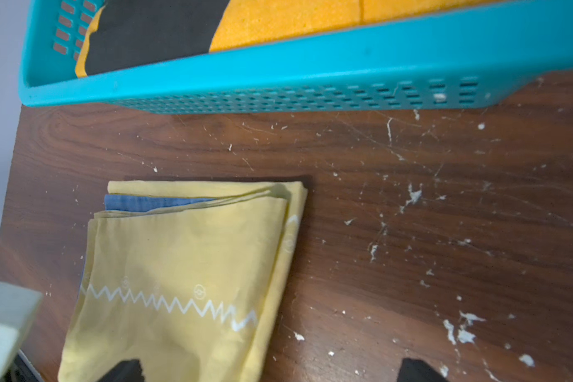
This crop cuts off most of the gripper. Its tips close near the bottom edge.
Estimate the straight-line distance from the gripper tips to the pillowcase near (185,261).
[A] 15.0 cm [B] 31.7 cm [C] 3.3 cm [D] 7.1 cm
A
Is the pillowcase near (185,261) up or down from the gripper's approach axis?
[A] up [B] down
B
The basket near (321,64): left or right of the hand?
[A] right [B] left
A
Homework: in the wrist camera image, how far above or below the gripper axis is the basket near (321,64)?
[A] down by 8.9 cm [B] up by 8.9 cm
B
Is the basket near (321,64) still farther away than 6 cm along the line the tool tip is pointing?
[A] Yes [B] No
B
